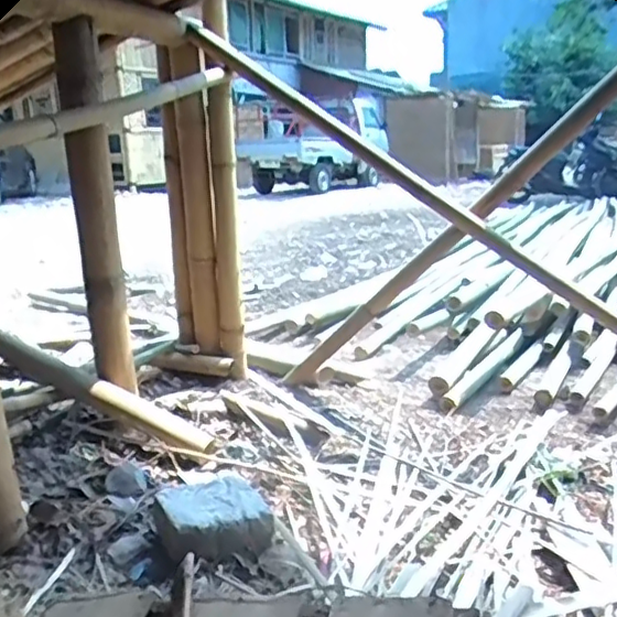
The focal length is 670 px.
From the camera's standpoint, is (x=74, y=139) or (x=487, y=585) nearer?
(x=487, y=585)

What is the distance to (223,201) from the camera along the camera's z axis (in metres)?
2.098

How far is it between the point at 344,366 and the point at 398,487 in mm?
813

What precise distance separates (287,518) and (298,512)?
27 millimetres

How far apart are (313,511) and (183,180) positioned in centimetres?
114.9

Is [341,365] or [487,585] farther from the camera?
[341,365]

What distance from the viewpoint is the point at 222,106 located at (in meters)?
1.956

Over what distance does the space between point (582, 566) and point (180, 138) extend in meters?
1.588

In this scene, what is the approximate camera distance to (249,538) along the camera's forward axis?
4.123ft

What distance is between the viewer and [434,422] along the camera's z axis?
6.296ft

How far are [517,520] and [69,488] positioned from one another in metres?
0.979

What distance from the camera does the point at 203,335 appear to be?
7.191ft

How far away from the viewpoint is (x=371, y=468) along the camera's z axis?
1.627 metres

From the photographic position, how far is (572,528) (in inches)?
51.93

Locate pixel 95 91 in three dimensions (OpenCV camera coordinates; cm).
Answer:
(-50.9, -51.7, 159.1)

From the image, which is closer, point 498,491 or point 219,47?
point 498,491

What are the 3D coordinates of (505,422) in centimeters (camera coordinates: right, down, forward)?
(56.5, 32.8, 191.6)

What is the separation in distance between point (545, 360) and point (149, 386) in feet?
4.664

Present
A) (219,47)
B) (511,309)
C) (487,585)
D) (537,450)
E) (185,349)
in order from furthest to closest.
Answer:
1. (511,309)
2. (185,349)
3. (219,47)
4. (537,450)
5. (487,585)

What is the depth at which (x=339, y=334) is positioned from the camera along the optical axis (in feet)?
6.583

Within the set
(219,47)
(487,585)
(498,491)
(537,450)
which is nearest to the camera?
(487,585)

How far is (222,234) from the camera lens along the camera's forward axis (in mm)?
2103

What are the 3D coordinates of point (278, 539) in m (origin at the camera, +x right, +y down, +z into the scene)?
(-0.060, 0.456, 1.317)
